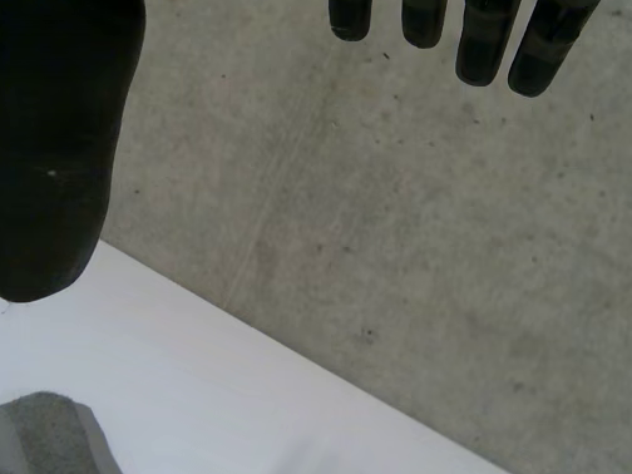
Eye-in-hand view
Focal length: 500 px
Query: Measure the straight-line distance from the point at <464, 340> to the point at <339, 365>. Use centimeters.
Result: Best guess: 17.7 centimeters.
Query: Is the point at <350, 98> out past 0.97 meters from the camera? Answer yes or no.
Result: no
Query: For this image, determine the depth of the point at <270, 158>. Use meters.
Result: Around 0.709 meters.
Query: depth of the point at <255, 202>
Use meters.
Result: Looks like 0.721 meters.
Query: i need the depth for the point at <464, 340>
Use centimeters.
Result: Its depth is about 64.5 centimeters.
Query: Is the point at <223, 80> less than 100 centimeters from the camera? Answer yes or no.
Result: yes
